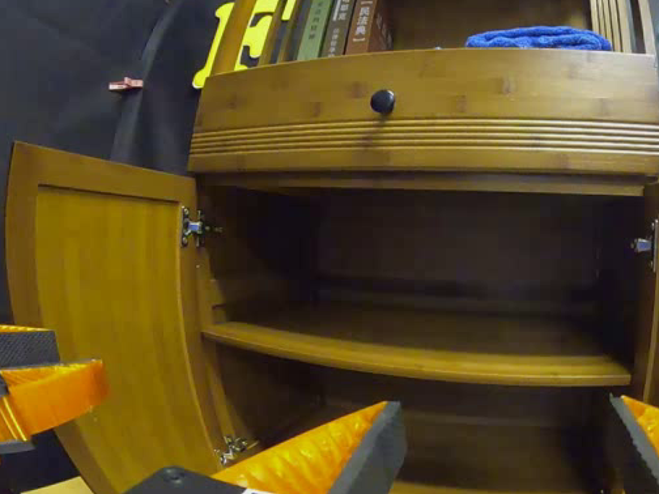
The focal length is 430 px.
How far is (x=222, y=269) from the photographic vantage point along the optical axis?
22.97 inches

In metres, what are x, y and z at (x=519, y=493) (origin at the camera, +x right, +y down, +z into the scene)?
(0.240, 0.442, 0.499)

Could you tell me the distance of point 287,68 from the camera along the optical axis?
45.3 centimetres

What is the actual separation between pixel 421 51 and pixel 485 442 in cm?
74.1

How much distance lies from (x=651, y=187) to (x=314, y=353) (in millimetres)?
420

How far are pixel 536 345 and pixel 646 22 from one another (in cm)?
47.9

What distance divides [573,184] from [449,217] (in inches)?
16.28

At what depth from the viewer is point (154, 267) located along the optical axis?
464mm

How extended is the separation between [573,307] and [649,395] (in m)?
0.40

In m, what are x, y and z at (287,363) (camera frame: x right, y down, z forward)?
(-0.093, 0.241, 0.762)

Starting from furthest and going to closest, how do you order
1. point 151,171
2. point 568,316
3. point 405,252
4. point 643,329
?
point 405,252
point 568,316
point 151,171
point 643,329

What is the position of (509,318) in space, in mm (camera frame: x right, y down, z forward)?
(284, 136, 627)

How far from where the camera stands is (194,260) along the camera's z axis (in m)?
0.53

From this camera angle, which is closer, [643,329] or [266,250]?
[643,329]

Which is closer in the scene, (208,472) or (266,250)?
(208,472)

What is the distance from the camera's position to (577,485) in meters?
0.48

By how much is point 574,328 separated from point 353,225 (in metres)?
0.47

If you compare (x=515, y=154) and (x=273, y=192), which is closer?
(x=515, y=154)

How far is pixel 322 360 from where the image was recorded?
48.0 centimetres

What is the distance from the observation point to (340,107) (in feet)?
1.39

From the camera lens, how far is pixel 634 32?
32.2 cm

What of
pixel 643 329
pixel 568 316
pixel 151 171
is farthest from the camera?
pixel 568 316

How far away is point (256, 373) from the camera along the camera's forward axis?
2.192ft
